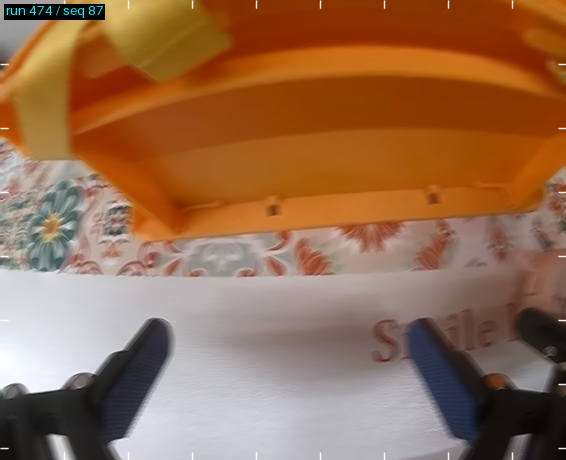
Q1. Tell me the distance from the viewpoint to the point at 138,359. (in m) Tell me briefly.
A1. The camera is 0.080 m from the point at 138,359.

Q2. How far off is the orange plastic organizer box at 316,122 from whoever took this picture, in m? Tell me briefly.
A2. It's 0.103 m away.

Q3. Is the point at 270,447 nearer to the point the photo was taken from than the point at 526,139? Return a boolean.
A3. False

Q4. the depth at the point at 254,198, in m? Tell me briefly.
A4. Roughly 0.163 m from the viewpoint.

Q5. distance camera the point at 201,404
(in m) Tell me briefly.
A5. I'd say 0.145 m.

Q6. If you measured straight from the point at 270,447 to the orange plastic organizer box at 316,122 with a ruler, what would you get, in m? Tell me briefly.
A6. Around 0.168 m.

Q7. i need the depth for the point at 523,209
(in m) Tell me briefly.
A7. I'd estimate 0.140 m.

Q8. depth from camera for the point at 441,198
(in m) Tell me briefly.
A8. Approximately 0.152 m.

